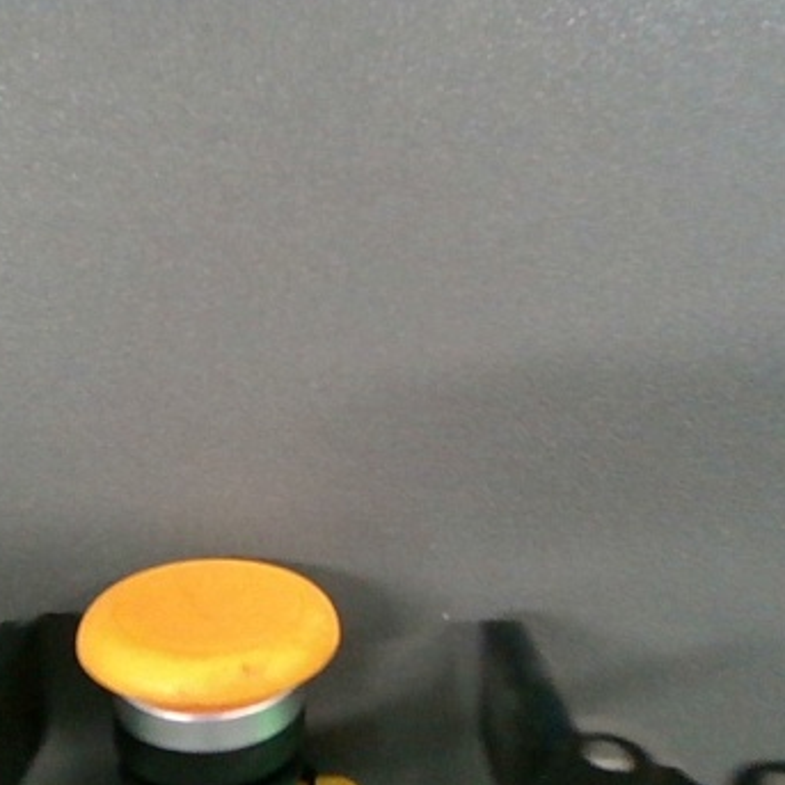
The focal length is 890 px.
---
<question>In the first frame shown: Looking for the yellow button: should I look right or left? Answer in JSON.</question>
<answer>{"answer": "left"}</answer>
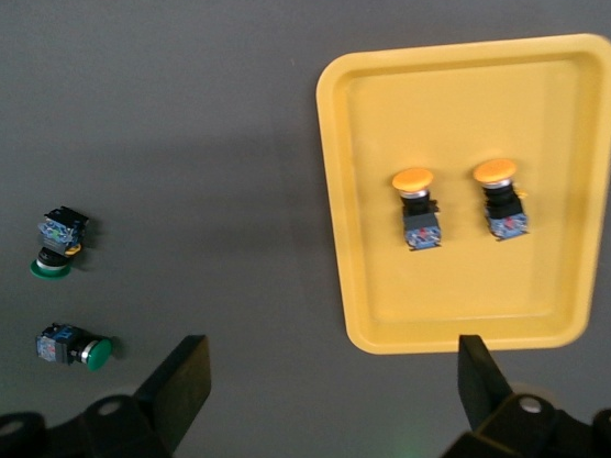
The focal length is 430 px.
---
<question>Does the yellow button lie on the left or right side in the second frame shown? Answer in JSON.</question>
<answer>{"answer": "right"}</answer>
